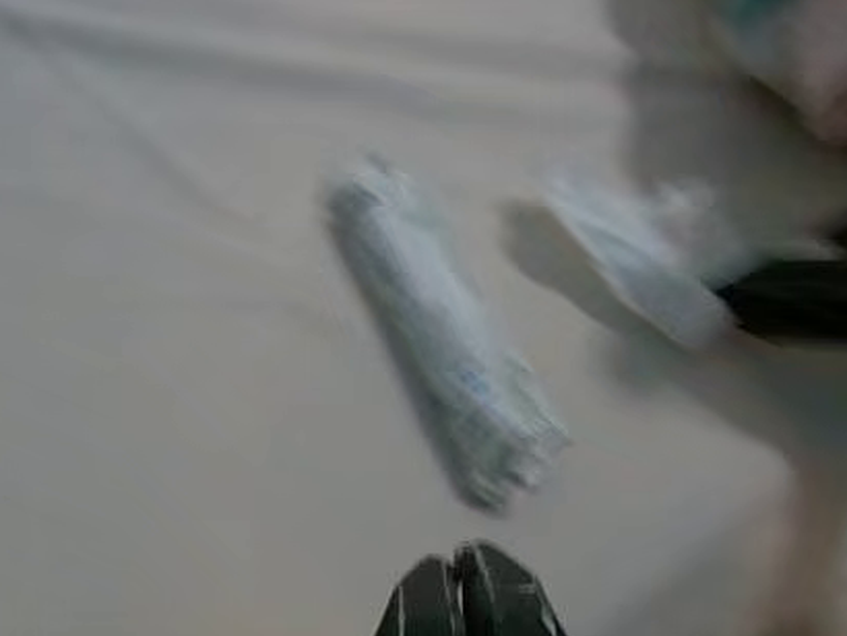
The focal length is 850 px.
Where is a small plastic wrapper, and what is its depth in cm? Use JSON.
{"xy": [498, 428], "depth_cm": 24.7}
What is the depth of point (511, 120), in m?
0.353
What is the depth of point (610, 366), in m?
0.280
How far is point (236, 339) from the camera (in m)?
0.282
